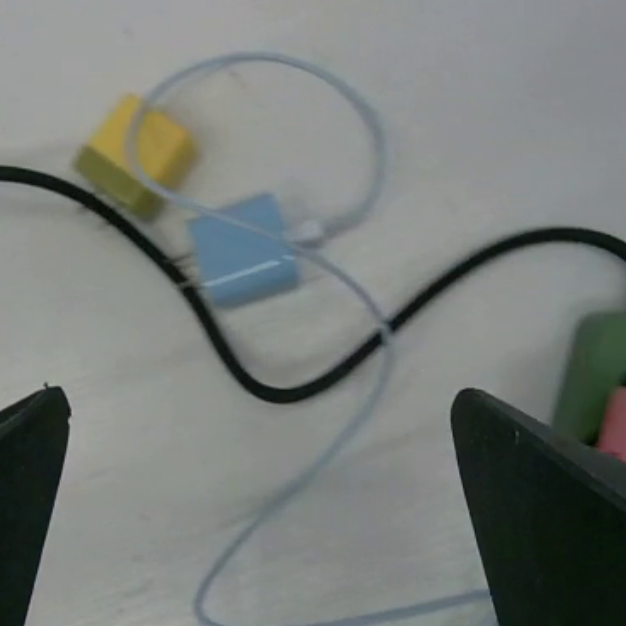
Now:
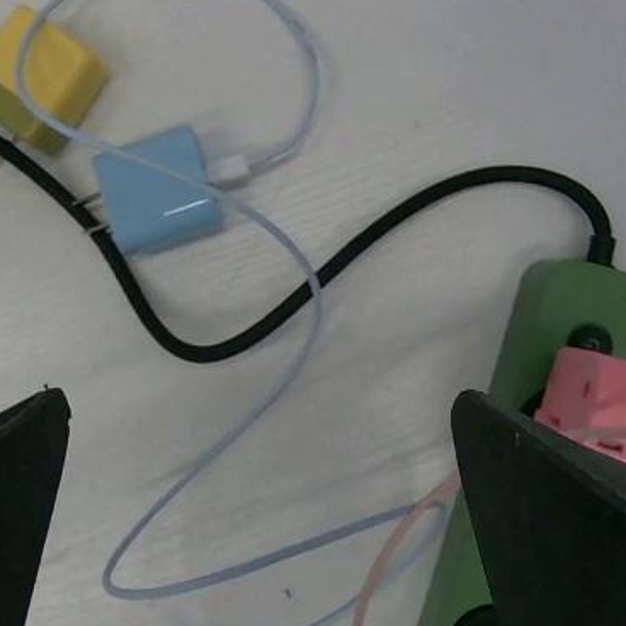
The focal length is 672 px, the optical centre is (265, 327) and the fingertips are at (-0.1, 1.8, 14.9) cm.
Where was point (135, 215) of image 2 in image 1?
[222, 270]
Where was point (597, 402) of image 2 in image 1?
out of view
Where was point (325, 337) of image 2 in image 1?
[396, 382]
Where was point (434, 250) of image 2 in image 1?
[493, 303]
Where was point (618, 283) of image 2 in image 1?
out of view
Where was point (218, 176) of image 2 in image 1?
[296, 237]
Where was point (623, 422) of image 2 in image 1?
out of view
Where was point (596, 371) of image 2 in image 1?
out of view
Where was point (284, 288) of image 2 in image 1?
[356, 337]
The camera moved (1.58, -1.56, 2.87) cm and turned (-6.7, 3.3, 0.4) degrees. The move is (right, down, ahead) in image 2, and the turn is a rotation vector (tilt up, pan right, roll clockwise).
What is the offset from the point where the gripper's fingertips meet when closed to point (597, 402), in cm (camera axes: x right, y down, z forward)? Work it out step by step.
Match in image 1: out of view, so can't triangulate
Depth ≈ 20.3 cm
Right of the camera = (x - centre x) · depth / focal length = (597 - 265) · 20.3 / 672 = 10.0 cm
Down from the camera = (y - centre y) · depth / focal length = (402 - 327) · 20.3 / 672 = 2.3 cm
Offset = (right, down, depth) - fingertips = (10.0, 2.3, 20.3) - (-0.1, 1.8, 14.9) = (10.1, 0.5, 5.4) cm
Would closing now pinch that exact spot? no
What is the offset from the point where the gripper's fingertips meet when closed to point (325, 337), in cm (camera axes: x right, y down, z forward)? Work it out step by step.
Match in image 1: (396, 382)
Lens distortion: small
Corrected for the turn = (396, 382) rotated by (6.7, -3.3, -0.4) degrees = (356, 302)
Shift in y = 302 - 337 = -35 px
Pixels from centre = 302 - 327 = -25 px
Depth = (focal length · move down - pixels from centre · move ahead) / shift = (672 · (-1.56) - (-25) · 2.87) / (-35) = (-1048.32 - (-71.75)) / (-35) = -976.57 / (-35) = 27.9 cm
Right of the camera = (x - centre x) · depth / focal length = (325 - 265) · 27.9 / 672 = 2.5 cm
Down from the camera = (y - centre y) · depth / focal length = (337 - 327) · 27.9 / 672 = 0.4 cm
Offset = (right, down, depth) - fingertips = (2.5, 0.4, 27.9) - (-0.1, 1.8, 14.9) = (2.6, -1.4, 13.0) cm
Would closing now pinch that exact spot? no
